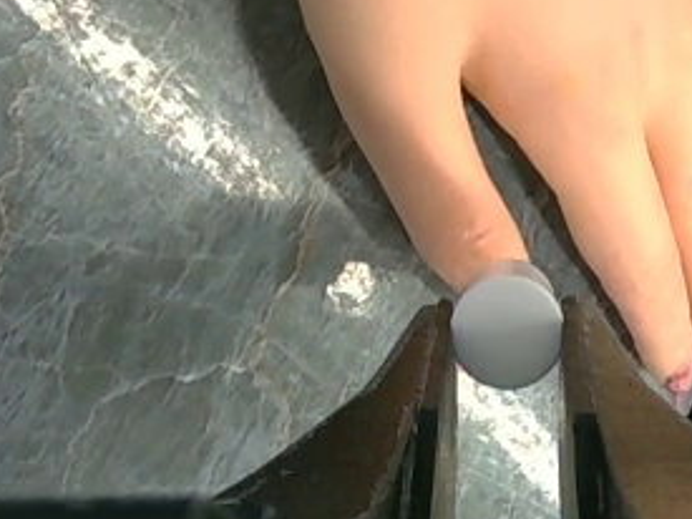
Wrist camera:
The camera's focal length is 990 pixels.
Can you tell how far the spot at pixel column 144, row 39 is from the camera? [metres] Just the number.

0.16

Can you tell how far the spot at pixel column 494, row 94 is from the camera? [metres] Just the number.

0.16

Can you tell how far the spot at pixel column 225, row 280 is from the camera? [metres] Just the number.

0.17

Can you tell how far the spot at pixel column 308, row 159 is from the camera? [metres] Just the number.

0.17

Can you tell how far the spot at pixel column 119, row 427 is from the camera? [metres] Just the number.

0.16

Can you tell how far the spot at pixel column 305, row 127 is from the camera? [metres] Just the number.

0.17

